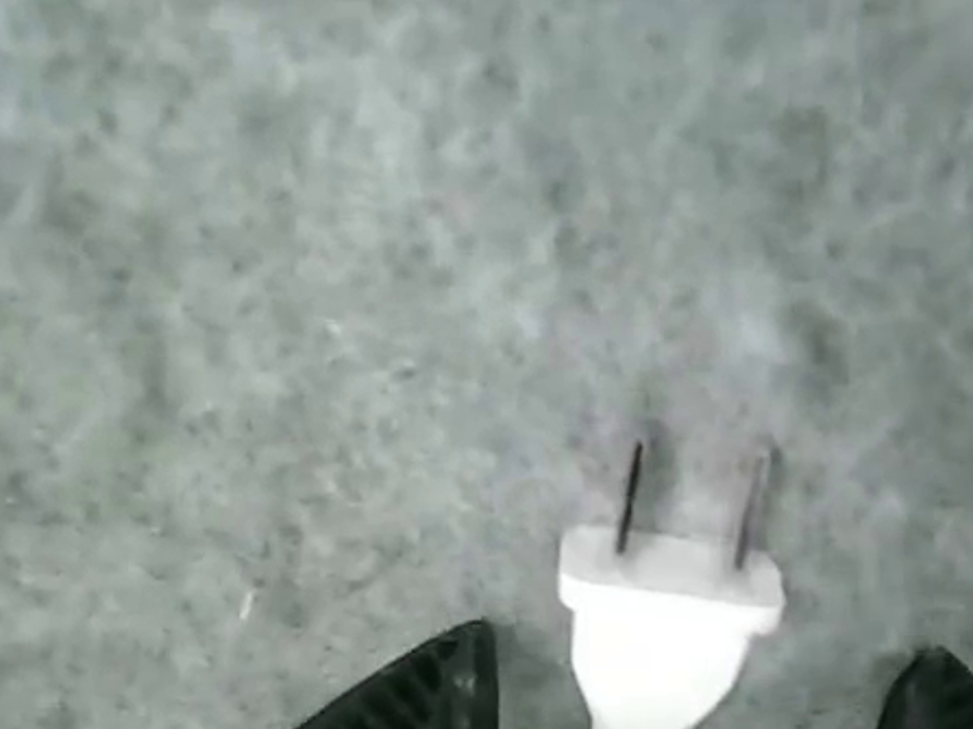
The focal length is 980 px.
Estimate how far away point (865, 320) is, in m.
0.11
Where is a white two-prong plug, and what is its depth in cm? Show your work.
Location: (669, 610)
Edges: (574, 646), (775, 625)
Size in the image = √((775 − 574)² + (646 − 625)²) = 202 px
Actual size ≈ 2.4 cm
Distance = focal length × actual size ÷ size in the image = 980 × 2.4 ÷ 202 = 11.6 cm
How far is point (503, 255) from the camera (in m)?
0.10
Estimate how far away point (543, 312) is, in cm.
10.6
